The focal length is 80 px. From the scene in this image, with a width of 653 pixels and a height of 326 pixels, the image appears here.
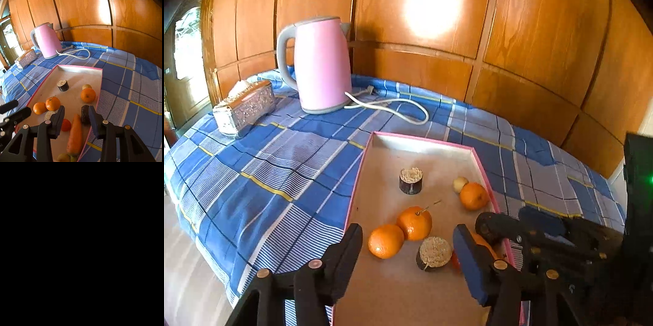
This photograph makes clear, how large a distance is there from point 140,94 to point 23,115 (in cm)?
31.1

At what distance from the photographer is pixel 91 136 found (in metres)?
0.14

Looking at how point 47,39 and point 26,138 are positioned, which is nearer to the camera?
point 26,138

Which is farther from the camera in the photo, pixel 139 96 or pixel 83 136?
pixel 139 96

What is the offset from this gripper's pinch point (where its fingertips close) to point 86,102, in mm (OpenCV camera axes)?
(20, 8, 64)

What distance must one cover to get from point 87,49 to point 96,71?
279 mm

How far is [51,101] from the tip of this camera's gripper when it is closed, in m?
0.09

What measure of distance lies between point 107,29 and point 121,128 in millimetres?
466

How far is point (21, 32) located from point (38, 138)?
4.577 ft

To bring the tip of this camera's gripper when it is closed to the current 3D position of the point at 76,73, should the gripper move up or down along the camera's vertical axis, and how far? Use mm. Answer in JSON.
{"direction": "up", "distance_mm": 76}

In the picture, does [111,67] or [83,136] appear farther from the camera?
[111,67]

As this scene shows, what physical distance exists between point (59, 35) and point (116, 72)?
1.770 ft

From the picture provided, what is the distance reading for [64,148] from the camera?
0.12 metres

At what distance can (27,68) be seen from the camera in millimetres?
445

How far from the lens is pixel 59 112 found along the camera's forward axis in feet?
0.31

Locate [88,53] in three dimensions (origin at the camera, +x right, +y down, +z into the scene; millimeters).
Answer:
(43, -154, 398)

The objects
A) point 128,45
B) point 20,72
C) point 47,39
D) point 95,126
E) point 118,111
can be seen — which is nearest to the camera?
point 95,126

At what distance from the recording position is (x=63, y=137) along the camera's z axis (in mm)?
138

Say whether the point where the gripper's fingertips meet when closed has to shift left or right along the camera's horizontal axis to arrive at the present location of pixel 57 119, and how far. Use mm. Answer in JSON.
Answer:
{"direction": "left", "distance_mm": 21}

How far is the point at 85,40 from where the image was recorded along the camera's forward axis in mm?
474

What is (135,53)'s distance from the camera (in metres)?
0.34

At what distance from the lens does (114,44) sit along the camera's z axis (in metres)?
0.40

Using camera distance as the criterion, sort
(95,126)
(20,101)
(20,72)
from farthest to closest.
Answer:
(20,72) → (20,101) → (95,126)

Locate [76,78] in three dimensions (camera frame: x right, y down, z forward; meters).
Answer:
(-0.017, -0.007, 0.275)

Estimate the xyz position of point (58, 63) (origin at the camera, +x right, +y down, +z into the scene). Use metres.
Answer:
(-0.119, -0.096, 0.385)

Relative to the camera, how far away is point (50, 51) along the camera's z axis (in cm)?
42.7

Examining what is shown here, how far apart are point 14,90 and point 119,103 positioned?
47.1 cm
